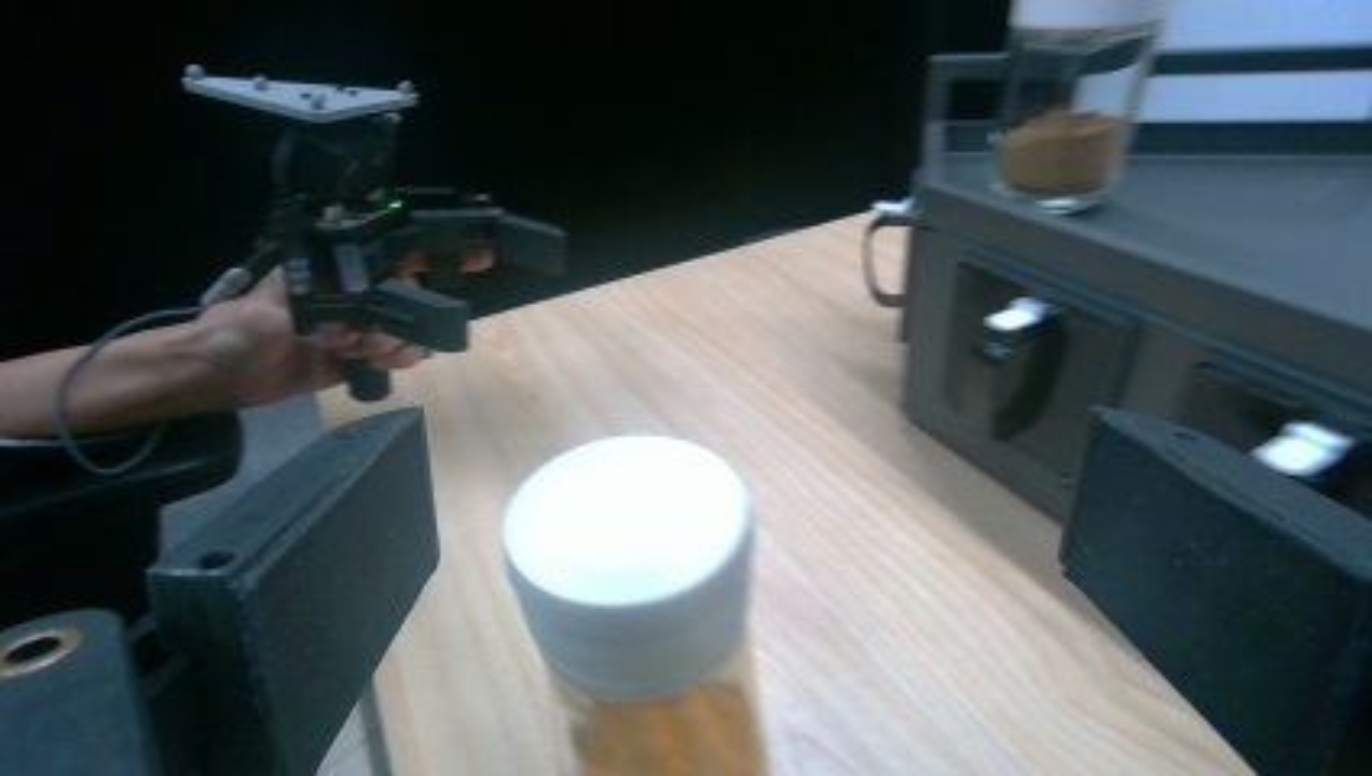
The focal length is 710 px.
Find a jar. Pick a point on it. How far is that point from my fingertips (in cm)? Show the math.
Where the fingertips would meet: pixel (740, 429), depth ≈ 11.2 cm
Jar: pixel (1079, 50), depth ≈ 30.3 cm
Forward = object depth - fingertip depth = 30.3 - 11.2 = 19.1 cm
Right of the fingertips ≈ 16.2 cm
Down from the fingertips ≈ -15.3 cm
Distance = sqrt(forward^2 + right^2 + down^2) = sqrt(19.1^2 + 16.2^2 + (-15.3)^2) = 29.3 cm
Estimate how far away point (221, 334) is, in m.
0.350
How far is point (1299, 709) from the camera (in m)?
0.064
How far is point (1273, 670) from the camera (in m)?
0.067
